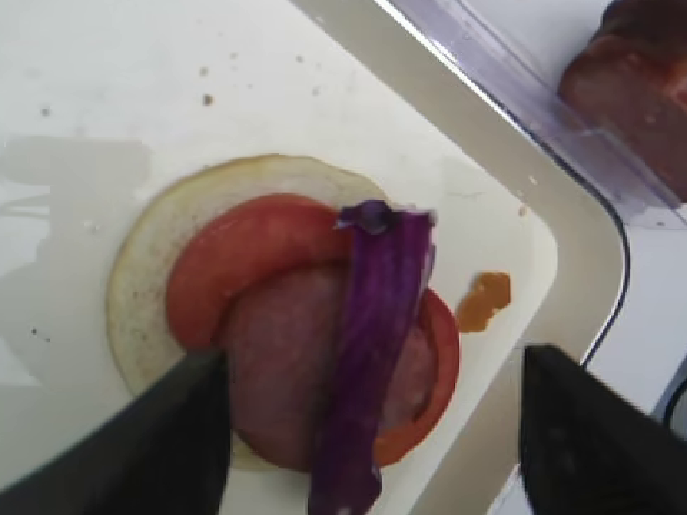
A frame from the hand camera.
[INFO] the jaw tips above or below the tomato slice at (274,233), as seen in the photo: below
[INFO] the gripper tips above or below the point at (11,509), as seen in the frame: above
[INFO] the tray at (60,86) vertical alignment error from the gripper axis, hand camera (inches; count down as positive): -1.5
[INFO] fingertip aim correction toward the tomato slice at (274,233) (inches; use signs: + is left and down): (1.0, -0.1)
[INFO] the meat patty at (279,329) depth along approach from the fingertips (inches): 2.3
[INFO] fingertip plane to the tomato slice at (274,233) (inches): 2.8
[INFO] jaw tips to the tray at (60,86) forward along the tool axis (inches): 3.3
